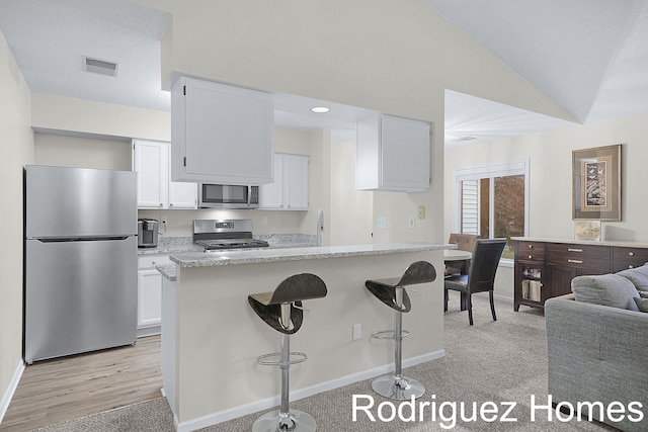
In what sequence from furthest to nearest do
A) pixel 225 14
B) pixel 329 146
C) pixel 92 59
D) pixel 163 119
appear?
1. pixel 329 146
2. pixel 163 119
3. pixel 92 59
4. pixel 225 14

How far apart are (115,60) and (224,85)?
116 centimetres

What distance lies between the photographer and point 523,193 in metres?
5.39

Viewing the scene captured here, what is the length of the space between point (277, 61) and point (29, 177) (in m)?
2.39

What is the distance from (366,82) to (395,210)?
1.33 meters

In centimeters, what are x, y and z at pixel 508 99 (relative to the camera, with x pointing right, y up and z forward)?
(183, 116, 387)

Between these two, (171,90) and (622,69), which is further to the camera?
(622,69)

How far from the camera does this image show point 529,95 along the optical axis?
4051 millimetres

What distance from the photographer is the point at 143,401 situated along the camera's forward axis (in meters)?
2.65

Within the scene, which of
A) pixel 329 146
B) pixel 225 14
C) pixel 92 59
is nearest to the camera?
pixel 225 14

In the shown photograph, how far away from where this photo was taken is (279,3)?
2.65 m

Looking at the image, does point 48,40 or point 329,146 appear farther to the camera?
point 329,146

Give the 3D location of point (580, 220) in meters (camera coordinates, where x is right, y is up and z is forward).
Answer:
(3.06, -0.05, 4.65)

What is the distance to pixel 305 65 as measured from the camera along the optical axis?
2768 millimetres

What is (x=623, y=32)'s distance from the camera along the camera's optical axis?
10.00 ft

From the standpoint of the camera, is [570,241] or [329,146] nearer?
[570,241]

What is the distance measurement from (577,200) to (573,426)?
3251 mm

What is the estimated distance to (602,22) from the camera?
9.93 feet

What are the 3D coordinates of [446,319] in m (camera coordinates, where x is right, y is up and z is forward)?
(1.42, -1.20, 4.54)

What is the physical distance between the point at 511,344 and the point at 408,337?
3.91ft

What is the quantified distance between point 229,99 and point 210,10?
535 mm

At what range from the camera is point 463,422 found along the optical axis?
7.65ft

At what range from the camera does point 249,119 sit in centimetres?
262
